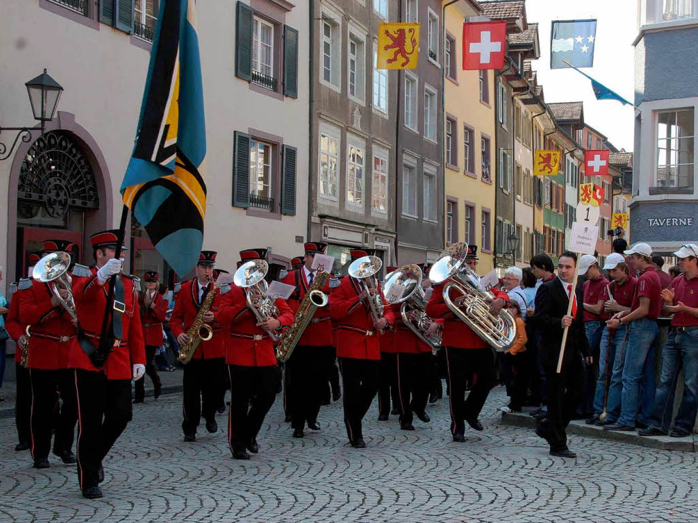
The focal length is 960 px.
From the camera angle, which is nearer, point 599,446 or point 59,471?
point 59,471

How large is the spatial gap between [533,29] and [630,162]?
30.2m

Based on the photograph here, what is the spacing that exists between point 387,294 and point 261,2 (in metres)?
13.7

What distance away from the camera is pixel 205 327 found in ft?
34.7

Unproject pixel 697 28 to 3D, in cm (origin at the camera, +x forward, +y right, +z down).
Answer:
(2041, 738, -494)

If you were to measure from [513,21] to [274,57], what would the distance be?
956 inches

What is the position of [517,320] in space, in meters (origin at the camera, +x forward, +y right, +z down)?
(12.51, 2.19, 0.77)

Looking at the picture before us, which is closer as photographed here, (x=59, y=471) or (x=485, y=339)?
(x=59, y=471)

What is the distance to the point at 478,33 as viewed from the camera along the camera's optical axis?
786 inches

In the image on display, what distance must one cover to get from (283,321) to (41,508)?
3.19 m

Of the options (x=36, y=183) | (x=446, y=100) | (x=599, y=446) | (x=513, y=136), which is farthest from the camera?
(x=513, y=136)

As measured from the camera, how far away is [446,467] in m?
8.65

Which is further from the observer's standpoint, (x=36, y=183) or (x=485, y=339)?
(x=36, y=183)

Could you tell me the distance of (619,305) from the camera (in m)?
10.9

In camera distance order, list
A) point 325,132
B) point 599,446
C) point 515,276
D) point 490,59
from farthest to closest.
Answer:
point 325,132, point 490,59, point 515,276, point 599,446

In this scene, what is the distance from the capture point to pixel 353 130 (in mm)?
27813

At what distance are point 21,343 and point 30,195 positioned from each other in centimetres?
729

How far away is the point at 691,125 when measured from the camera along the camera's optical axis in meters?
20.8

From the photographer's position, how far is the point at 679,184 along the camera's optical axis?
69.0 feet

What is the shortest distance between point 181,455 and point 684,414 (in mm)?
5161

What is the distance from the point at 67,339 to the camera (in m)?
8.71

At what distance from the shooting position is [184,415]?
33.5 feet

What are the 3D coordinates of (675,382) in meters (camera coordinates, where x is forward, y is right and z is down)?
(10.21, 3.45, 1.29)
